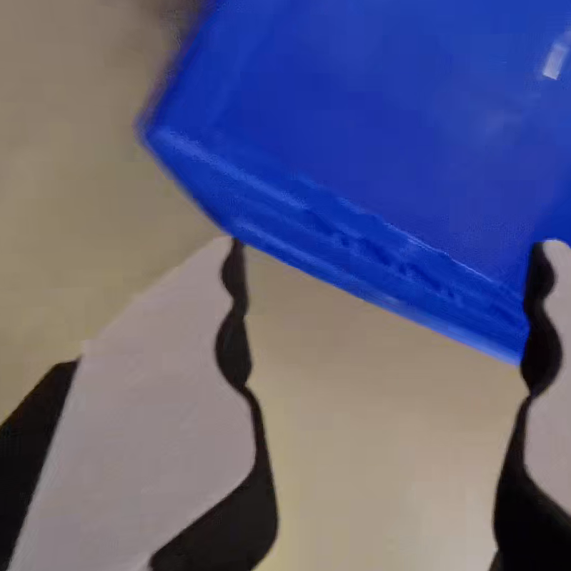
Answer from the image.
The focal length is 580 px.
From the camera's viewpoint, is point (284, 375) closer in than point (253, 4)?
Answer: no
Who's farther from the camera here, point (545, 206) or point (461, 1)?
Answer: point (545, 206)
Say the depth of point (118, 301). Measure in cm.
Answer: 25 centimetres
